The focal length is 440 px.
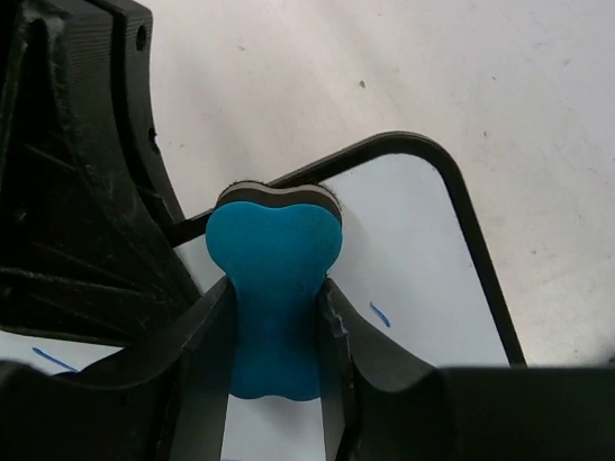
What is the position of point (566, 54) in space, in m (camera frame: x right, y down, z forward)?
(0.195, -0.132, 0.335)

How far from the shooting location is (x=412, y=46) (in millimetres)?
365

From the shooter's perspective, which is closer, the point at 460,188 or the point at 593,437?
the point at 593,437

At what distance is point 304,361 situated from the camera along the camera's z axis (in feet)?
0.44

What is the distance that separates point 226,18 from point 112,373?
0.41 metres

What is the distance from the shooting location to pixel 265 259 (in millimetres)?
122

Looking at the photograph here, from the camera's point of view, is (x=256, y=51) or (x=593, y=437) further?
(x=256, y=51)

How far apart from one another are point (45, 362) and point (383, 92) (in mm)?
300

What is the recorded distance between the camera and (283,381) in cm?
13.7

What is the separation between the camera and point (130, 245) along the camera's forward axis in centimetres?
13.0

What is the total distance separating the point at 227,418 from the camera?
7.04 inches

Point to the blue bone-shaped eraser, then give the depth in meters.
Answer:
(273, 258), 0.122 meters

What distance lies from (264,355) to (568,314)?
24.3 cm

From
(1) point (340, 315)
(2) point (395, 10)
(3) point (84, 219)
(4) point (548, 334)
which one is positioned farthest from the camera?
(2) point (395, 10)

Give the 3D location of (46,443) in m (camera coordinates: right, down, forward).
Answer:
(-0.023, 0.019, 0.038)

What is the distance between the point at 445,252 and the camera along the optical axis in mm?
141

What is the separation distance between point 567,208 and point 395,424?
316mm

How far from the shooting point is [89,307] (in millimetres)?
145
